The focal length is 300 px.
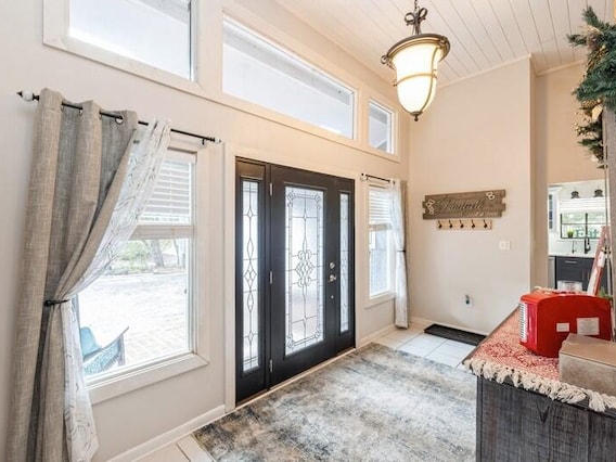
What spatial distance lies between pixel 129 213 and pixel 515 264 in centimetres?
408

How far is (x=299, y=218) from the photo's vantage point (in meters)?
2.97

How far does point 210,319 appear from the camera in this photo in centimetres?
226

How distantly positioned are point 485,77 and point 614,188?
345 centimetres

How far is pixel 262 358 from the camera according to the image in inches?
104

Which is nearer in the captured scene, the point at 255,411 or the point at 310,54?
the point at 255,411

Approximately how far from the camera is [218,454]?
1.94 metres

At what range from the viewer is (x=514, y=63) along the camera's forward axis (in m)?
3.65

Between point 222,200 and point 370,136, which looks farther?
point 370,136

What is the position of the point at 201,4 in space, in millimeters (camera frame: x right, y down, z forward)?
(-786, -1665, 2212)

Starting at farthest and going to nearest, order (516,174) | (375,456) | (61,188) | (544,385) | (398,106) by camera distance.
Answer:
(398,106), (516,174), (375,456), (61,188), (544,385)

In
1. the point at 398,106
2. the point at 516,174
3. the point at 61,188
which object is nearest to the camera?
the point at 61,188

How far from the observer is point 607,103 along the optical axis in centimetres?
117

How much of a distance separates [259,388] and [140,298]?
130 centimetres

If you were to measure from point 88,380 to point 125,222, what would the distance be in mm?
942

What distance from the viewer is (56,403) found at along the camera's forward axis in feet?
4.93

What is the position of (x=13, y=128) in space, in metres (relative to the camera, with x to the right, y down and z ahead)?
(-1.50, -0.52, 1.54)

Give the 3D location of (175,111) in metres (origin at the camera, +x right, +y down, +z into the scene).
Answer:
(-0.92, -0.83, 2.08)

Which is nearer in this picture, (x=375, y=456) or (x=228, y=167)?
(x=375, y=456)

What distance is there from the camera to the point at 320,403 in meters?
2.47

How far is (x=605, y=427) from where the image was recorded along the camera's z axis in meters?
0.96

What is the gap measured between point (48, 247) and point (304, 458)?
1.92 meters

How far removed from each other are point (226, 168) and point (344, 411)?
2.12m
